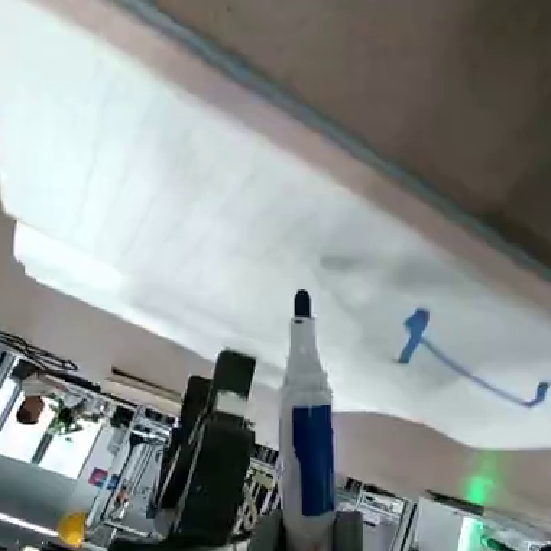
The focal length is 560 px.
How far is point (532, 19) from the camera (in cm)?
7.3
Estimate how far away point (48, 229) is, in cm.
20.7
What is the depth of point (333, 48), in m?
0.090
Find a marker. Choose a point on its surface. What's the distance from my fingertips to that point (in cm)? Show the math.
Where the fingertips would meet: at (313, 534), depth ≈ 15.6 cm
Marker: at (305, 425), depth ≈ 13.9 cm
Ahead = object depth - fingertip depth = 13.9 - 15.6 = -1.7 cm
Right of the fingertips ≈ -0.1 cm
Down from the fingertips ≈ -3.3 cm
Total distance = sqrt(ahead^2 + right^2 + down^2) = sqrt((-1.7)^2 + (-0.1)^2 + (-3.3)^2) = 3.7 cm
